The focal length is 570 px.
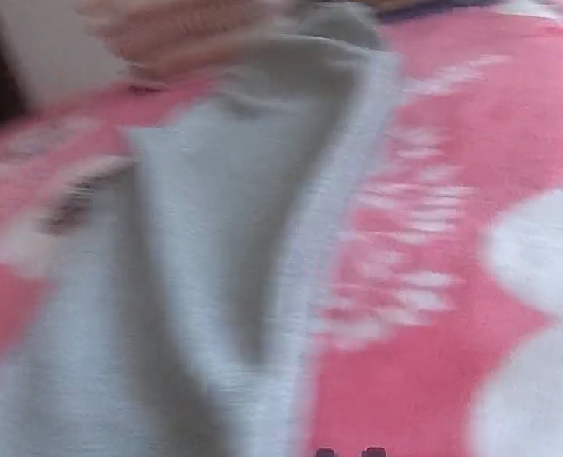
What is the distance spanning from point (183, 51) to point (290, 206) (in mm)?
600

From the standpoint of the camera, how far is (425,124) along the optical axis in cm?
40.5

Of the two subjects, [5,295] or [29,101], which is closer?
[5,295]

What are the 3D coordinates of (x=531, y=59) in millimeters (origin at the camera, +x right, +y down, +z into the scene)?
(216, -159, 473)

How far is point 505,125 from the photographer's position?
0.368 metres

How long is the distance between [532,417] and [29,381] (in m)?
0.251

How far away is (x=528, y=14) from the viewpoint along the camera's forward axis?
627 mm

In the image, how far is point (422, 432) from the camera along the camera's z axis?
0.188m

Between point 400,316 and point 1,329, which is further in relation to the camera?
point 1,329

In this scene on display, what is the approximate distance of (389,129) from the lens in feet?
1.379

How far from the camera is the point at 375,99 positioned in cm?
43.9

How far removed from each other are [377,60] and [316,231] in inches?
10.52

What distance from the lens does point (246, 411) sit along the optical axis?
213 mm

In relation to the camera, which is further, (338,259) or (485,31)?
(485,31)

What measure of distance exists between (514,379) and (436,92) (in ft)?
1.039

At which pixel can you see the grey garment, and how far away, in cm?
[217,289], 30.0 cm

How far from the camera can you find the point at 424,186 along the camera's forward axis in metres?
0.333

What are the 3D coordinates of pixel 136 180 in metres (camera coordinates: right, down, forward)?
(-0.110, -0.038, 0.433)
